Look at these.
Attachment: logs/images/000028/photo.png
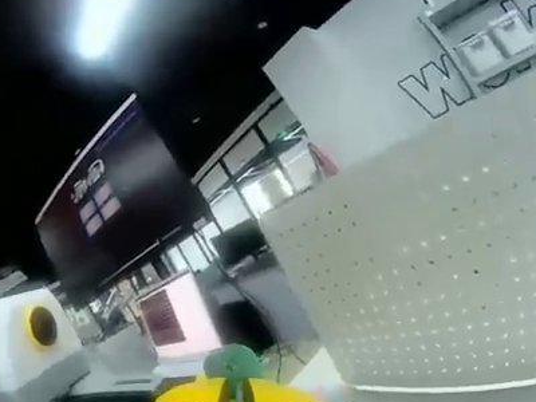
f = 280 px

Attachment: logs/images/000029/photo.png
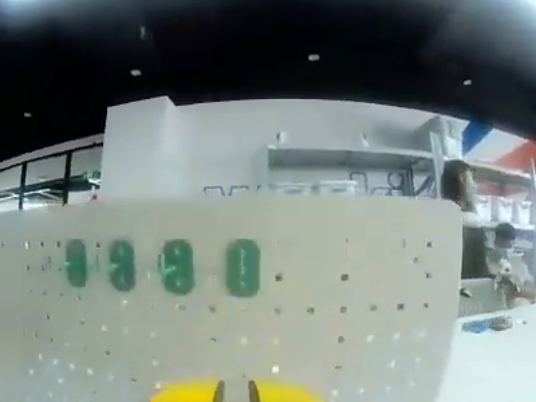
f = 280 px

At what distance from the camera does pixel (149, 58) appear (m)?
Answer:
2.16
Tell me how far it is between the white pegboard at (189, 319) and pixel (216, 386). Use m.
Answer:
0.13
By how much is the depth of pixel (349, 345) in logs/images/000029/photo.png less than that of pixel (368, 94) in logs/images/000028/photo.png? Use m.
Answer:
2.27
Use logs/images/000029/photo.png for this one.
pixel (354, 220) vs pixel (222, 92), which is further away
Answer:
pixel (222, 92)
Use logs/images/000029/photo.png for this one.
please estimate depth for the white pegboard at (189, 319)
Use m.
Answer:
0.20
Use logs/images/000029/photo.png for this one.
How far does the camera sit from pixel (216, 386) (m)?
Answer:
0.08
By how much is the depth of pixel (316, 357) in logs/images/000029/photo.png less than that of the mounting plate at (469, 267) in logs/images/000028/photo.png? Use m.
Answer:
0.06
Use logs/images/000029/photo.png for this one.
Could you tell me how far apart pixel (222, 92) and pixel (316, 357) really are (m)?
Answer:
2.91
